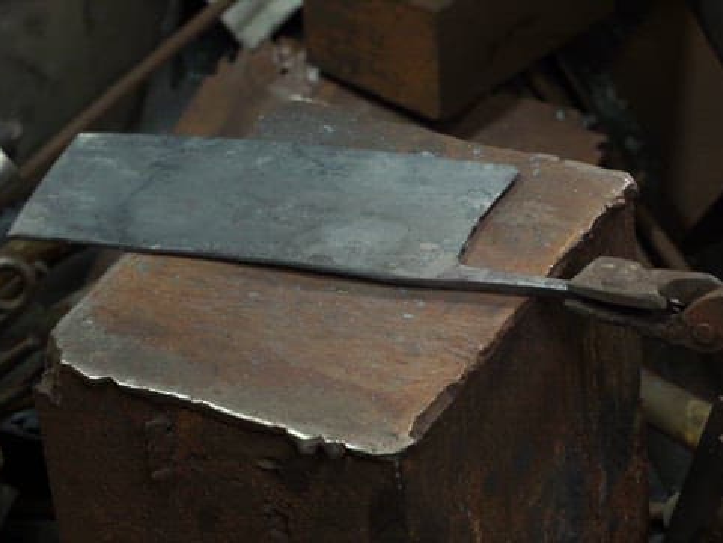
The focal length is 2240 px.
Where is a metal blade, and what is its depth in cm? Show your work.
Position in the image: (264, 202)
Edges: (33, 193), (485, 211)
Span in the image = √((485 − 33)² + (211 − 193)²) = 452 px
True span ≈ 18.0 cm
Distance = focal length × true span / span in the image = 2240 × 18.0 / 452 = 89.2 cm
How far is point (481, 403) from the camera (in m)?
0.818
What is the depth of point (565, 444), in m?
0.882
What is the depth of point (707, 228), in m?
1.282
